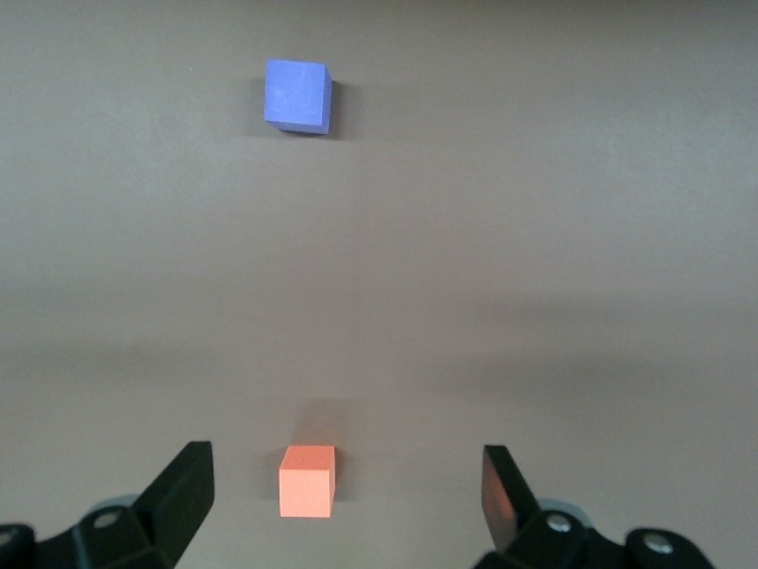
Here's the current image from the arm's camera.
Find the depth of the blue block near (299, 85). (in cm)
46.8 cm
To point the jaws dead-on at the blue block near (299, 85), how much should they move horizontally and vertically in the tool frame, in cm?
7.1 cm left, 22.8 cm up
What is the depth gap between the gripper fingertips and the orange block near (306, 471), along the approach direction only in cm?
36.0 cm
